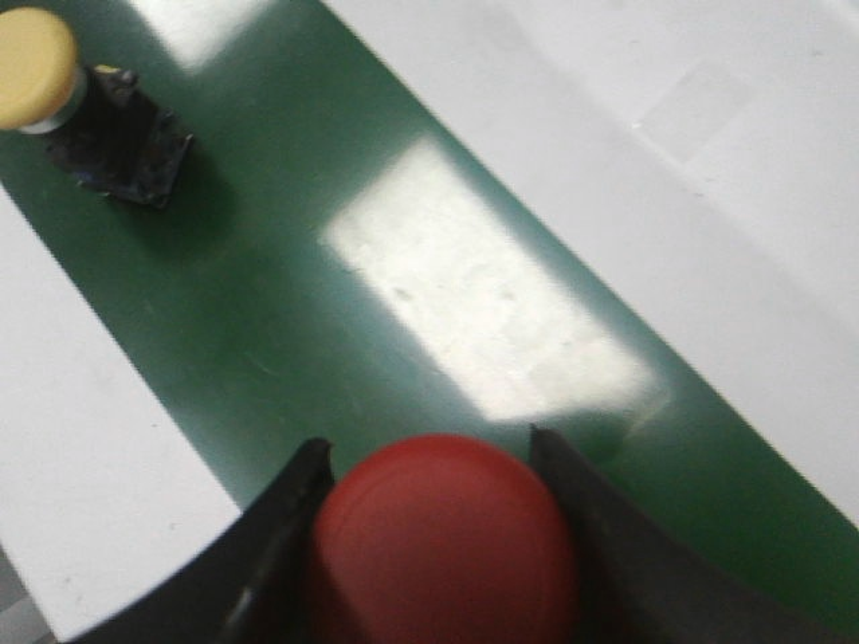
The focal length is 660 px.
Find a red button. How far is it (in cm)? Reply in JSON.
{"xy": [443, 544], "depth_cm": 8.4}
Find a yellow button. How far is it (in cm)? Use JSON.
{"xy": [36, 43], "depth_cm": 19.5}
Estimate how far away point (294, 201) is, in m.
0.253
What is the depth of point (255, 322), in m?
0.246
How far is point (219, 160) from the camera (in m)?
0.262
